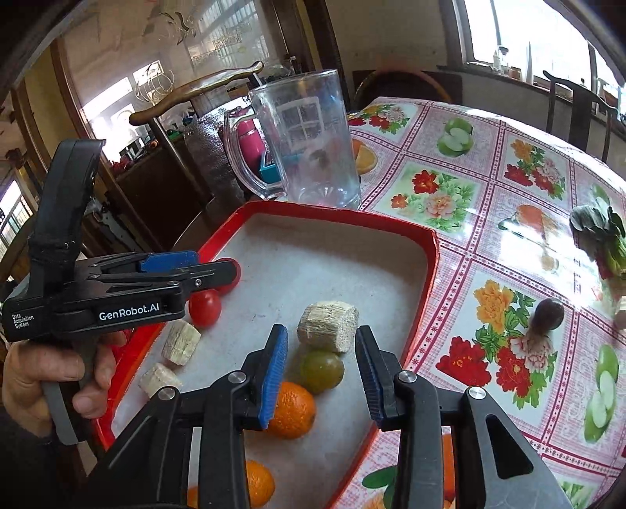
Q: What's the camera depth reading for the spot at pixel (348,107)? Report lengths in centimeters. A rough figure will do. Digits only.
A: 148
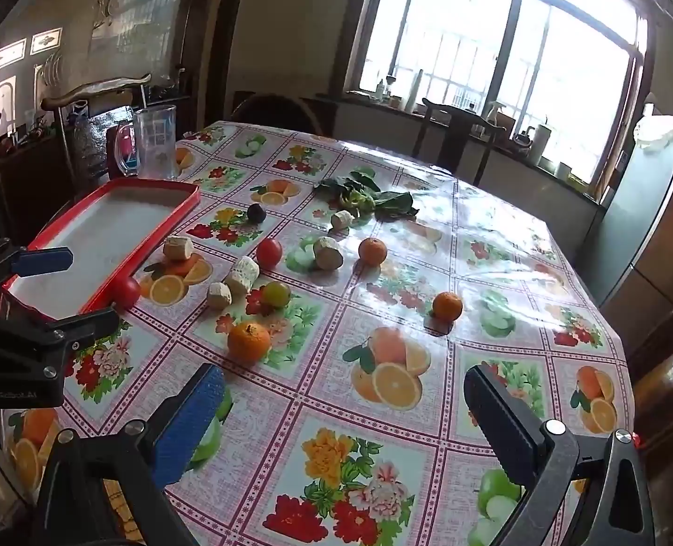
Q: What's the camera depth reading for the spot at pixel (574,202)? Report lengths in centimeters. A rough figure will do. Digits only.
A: 124
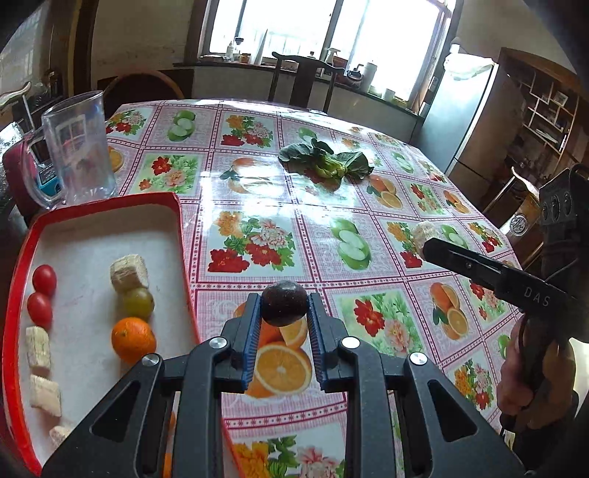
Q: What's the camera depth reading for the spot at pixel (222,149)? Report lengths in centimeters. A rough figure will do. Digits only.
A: 35
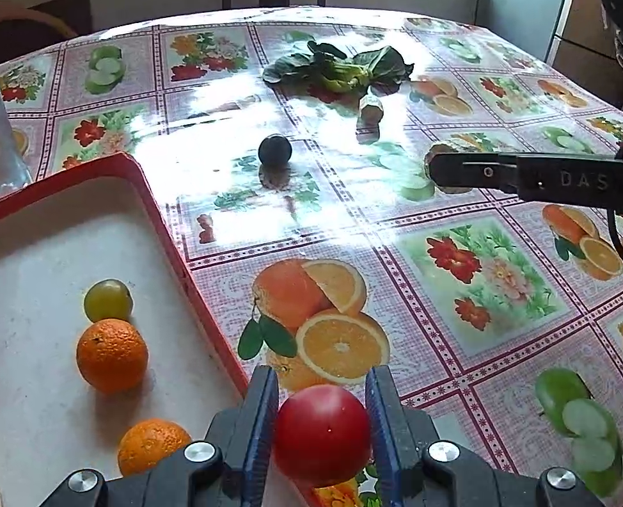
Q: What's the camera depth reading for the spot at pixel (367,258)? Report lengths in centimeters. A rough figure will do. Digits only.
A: 25
